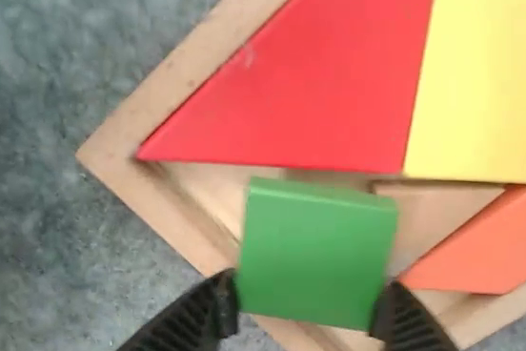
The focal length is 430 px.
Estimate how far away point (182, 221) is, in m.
0.125
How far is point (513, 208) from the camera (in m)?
0.120
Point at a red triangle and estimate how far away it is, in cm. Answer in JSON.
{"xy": [316, 93], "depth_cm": 10.8}
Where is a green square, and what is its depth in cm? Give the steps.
Position in the image: (316, 246)
Endpoints: (243, 242), (386, 264)
Size in the image = sqrt((386 - 243)**2 + (264 - 242)**2) = 145 px
True size ~ 3.8 cm
Distance = focal length * true size / size in the image = 430 * 3.8 / 145 = 11.3 cm
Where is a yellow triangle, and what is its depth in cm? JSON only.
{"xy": [496, 108], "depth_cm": 11.0}
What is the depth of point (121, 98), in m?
0.123
